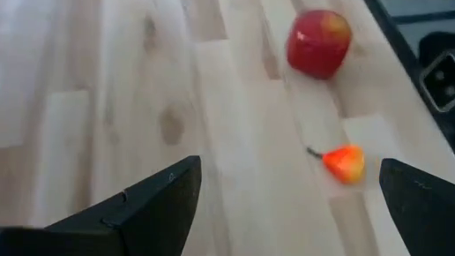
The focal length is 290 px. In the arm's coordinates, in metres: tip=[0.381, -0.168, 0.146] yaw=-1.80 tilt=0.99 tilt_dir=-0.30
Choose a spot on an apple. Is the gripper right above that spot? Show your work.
Apple: pixel (317, 44)
Going straight down, the gripper lands at: (262, 253)
Offset right in the image: about 0.044 m
Offset up in the image: about 0.159 m
Image right, in the arm's axes = (cos(yaw), sin(yaw)) = (cos(-1.80), sin(-1.80)) = (-0.227, -0.974)
Image up, in the arm's axes = (-sin(yaw), cos(yaw)) = (0.974, -0.227)
Move = offset right * image right + offset up * image up = 0.044 * (-0.227, -0.974) + 0.159 * (0.974, -0.227) = (0.145, -0.079) m
Target = tip + move = (0.381, -0.168) + (0.145, -0.079) = (0.526, -0.247) m
Length of the move = sqrt(0.145^2 + (-0.079)^2) = 0.165 m
Lined up (within 0.02 m)? 0.165 >= 0.02, so no
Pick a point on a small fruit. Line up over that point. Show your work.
Small fruit: pixel (344, 162)
Going straight down, the gripper lands at: (262, 253)
Offset right in the image: about 0.064 m
Offset up in the image: about 0.062 m
Image right, in the arm's axes = (cos(yaw), sin(yaw)) = (cos(-1.80), sin(-1.80)) = (-0.227, -0.974)
Image up, in the arm's axes = (-sin(yaw), cos(yaw)) = (0.974, -0.227)
Move = offset right * image right + offset up * image up = 0.064 * (-0.227, -0.974) + 0.062 * (0.974, -0.227) = (0.046, -0.076) m
Target = tip + move = (0.381, -0.168) + (0.046, -0.076) = (0.427, -0.244) m
Length of the move = sqrt(0.046^2 + (-0.076)^2) = 0.089 m
Lined up already (within 0.02 m)? 0.089 >= 0.02, so no
